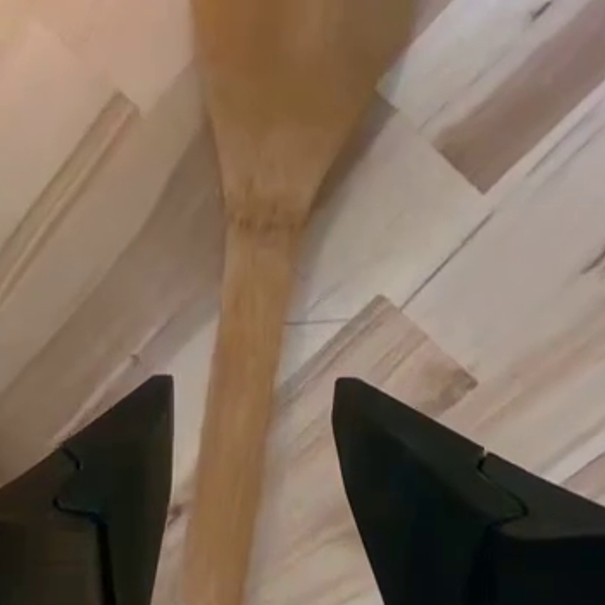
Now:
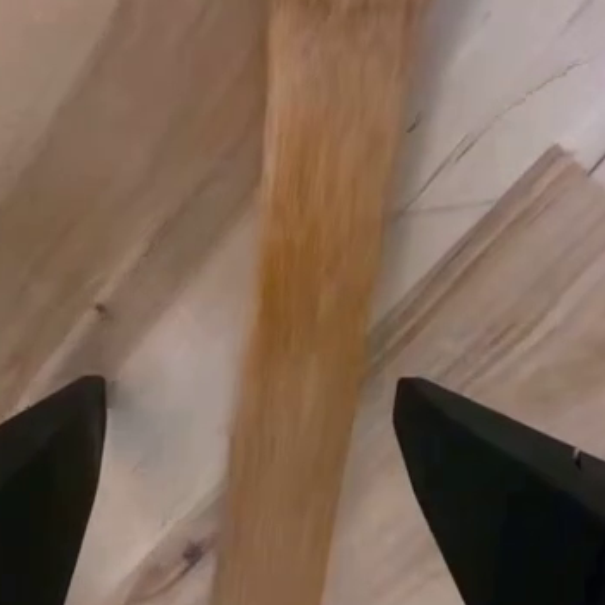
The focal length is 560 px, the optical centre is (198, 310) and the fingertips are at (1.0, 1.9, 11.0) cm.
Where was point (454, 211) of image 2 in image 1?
[327, 323]
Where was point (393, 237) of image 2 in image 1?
[293, 334]
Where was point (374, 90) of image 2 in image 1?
[274, 264]
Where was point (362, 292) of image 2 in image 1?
[273, 365]
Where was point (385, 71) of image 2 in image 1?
[280, 255]
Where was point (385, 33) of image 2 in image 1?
[280, 238]
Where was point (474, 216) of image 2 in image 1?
[338, 327]
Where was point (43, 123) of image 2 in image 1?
[110, 262]
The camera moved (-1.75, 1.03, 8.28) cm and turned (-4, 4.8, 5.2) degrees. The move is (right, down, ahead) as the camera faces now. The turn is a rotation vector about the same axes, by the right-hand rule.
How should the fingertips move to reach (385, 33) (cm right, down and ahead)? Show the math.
In image 1: (280, 238)
Lens distortion: small
Corrected for the turn = (280, 238) rotated by (4, -4.8, -5.2) degrees = (225, 194)
Parallax in y = 194 - 33 = 161 px
Pixels from centre = 194 - 310 = -116 px
Depth = (focal length * move down - pixels from centre * move ahead) / parallax = (560 * 1.03 - (-116) * 8.28) / 161 = (576.8 - (-960.48)) / 161 = 1537.28 / 161 = 9.5 cm
Right of the camera = (x - centre x) * depth / focal length = (385 - 198) * 9.5 / 560 = 3.2 cm
Down from the camera = (y - centre y) * depth / focal length = (33 - 310) * 9.5 / 560 = -4.7 cm
From the fingertips = (right, down, depth) - fingertips = (3.2, -4.7, 9.5) - (1.0, 1.9, 11.0) = (2.2, -6.6, -1.5) cm
Would the fingertips close on that exact spot? no
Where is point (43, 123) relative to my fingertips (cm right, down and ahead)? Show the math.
In image 1: (110, 262)
Lens distortion: small
Corrected for the turn = (110, 262) rotated by (4, -4.8, -5.2) degrees = (54, 232)
Parallax in y = 232 - 123 = 109 px
Pixels from centre = 232 - 310 = -78 px
Depth = (focal length * move down - pixels from centre * move ahead) / parallax = (560 * 1.03 - (-78) * 8.28) / 109 = (576.8 - (-645.84)) / 109 = 1222.64 / 109 = 11.2 cm
Right of the camera = (x - centre x) * depth / focal length = (43 - 198) * 11.2 / 560 = -3.1 cm
Down from the camera = (y - centre y) * depth / focal length = (123 - 310) * 11.2 / 560 = -3.7 cm
From the fingertips = (right, down, depth) - fingertips = (-3.1, -3.7, 11.2) - (1.0, 1.9, 11.0) = (-4.1, -5.6, 0.2) cm
Would the fingertips close on that exact spot? no
